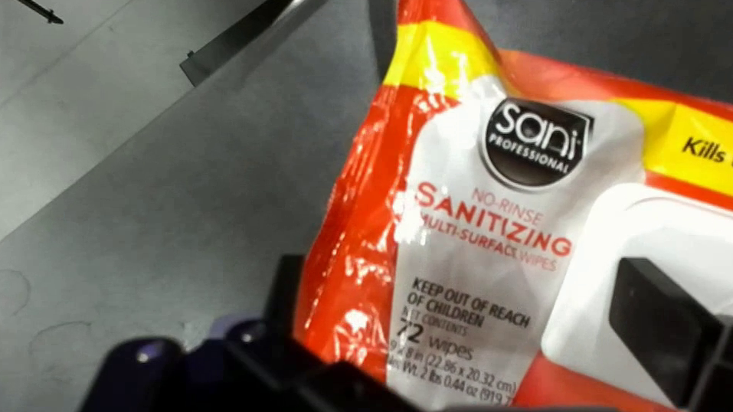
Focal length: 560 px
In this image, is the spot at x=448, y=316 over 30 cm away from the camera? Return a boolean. false
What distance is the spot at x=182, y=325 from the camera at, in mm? roughly 233 mm
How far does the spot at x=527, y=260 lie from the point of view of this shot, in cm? roughly 18.1 cm
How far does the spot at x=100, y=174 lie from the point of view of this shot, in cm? roughly 24.0 cm
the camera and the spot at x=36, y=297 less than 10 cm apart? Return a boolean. false
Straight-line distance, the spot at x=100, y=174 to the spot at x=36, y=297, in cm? roughly 6.0 cm
